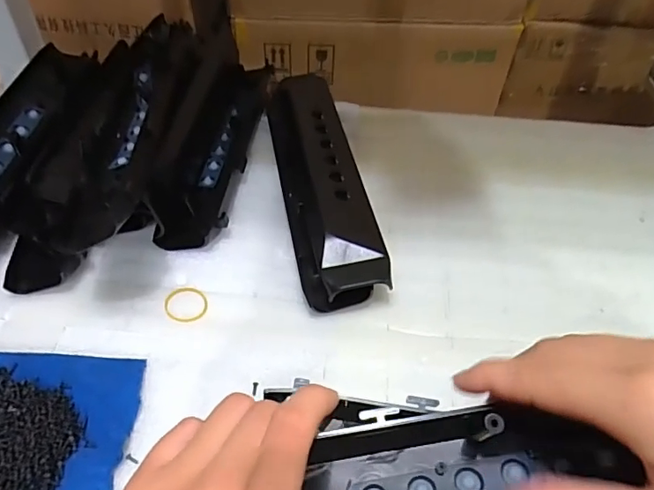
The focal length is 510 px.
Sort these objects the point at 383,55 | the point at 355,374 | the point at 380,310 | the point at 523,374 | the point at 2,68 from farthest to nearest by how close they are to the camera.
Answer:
the point at 383,55, the point at 2,68, the point at 380,310, the point at 355,374, the point at 523,374

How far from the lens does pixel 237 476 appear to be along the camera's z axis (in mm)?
192

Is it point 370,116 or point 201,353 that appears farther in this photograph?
point 370,116

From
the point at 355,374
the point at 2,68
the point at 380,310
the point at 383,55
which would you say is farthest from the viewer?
the point at 383,55

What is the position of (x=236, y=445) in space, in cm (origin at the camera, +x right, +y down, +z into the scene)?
(-3.6, 8.0, 20.3)

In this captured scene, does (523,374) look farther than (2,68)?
No

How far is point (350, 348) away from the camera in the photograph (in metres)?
0.35

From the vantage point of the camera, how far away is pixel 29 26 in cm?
49.6

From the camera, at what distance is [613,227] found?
1.428 feet

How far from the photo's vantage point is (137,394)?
31.8 cm

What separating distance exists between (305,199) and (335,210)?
2.9 centimetres

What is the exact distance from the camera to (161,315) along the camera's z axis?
14.23 inches

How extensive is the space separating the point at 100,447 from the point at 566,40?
3.504 ft

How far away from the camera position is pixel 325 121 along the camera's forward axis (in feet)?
1.54

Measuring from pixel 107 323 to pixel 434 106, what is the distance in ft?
2.86

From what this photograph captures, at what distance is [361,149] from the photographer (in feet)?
1.61

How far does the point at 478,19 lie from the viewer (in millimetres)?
961

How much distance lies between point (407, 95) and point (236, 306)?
785 mm

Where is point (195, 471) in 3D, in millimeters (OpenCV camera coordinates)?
(-51, 88, 198)

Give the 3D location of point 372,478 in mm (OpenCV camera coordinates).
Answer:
(21, 108, 238)

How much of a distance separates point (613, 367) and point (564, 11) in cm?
97.7

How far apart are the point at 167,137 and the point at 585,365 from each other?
315mm
